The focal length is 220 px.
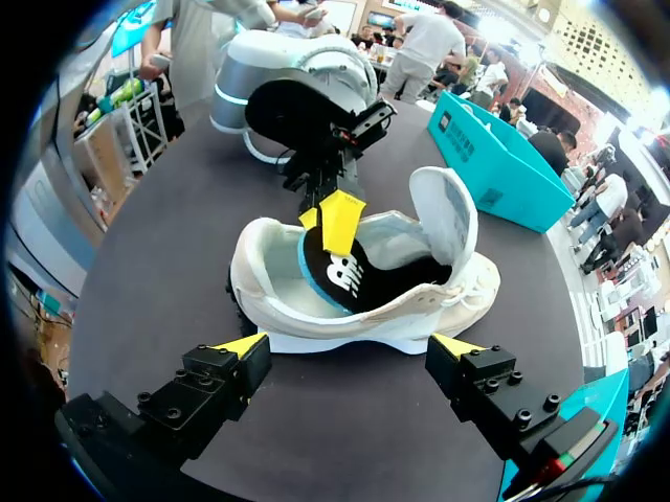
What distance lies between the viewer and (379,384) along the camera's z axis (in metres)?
0.191

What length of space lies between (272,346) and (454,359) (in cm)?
15.7

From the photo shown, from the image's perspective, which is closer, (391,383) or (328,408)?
(328,408)

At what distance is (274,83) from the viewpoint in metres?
0.119

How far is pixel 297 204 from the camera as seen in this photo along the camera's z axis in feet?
0.952

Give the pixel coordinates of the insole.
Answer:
(351, 276)

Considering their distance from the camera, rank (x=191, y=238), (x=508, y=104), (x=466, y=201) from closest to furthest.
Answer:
(x=466, y=201) < (x=191, y=238) < (x=508, y=104)

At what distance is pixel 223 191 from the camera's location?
278 millimetres

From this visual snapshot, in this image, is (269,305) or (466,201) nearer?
(466,201)

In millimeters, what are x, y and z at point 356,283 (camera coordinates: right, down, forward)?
(4, 18, 146)

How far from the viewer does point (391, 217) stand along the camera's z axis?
16.9 centimetres

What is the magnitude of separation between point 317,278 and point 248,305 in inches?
1.94

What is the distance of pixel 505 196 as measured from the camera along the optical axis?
1.110 ft

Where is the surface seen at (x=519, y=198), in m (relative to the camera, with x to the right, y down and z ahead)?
(0.340, -0.119, 0.335)

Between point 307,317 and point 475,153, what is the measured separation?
1.376 feet

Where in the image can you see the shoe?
[315, 315]

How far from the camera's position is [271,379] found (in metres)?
0.174

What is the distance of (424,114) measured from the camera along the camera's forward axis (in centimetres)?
65.0
